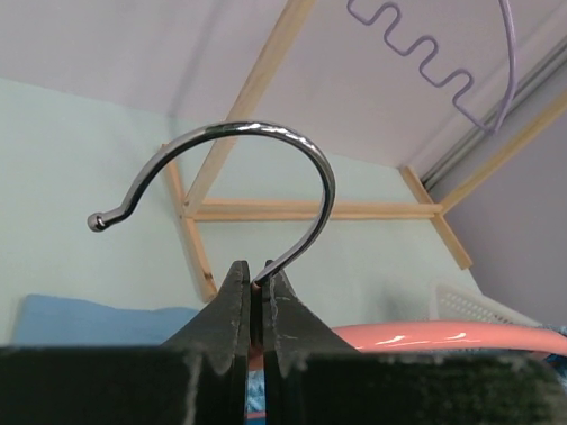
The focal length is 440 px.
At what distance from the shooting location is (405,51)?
0.795 metres

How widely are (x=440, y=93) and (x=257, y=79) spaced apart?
0.558 meters

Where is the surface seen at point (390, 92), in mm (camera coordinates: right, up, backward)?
(209, 234, -871)

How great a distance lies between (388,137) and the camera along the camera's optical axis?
976 mm

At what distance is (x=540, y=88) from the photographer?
0.919 metres

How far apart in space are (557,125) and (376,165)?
0.360 m

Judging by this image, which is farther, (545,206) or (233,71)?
(545,206)

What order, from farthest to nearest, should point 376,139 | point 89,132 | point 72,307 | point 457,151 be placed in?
point 457,151 > point 376,139 > point 89,132 > point 72,307

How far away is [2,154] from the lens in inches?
22.39

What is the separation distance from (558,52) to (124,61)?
0.818 m

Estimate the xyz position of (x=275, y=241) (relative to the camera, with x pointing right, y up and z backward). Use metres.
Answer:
(-0.014, -0.046, -0.711)

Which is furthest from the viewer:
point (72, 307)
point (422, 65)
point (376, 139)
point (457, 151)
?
point (457, 151)

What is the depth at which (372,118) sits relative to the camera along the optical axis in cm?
91.4

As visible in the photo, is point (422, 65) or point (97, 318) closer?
point (97, 318)

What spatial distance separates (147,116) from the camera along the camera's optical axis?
75.4 centimetres

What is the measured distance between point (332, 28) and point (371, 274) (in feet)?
1.376

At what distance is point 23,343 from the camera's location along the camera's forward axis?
43.9cm

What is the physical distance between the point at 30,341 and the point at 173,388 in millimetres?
498

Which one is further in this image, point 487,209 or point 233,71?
point 487,209

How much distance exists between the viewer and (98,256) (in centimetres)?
54.3

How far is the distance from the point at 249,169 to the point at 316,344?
72.6cm

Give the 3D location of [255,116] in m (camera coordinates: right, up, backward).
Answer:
(-0.053, 0.181, -0.831)

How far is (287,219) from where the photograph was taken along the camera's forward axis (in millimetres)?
754
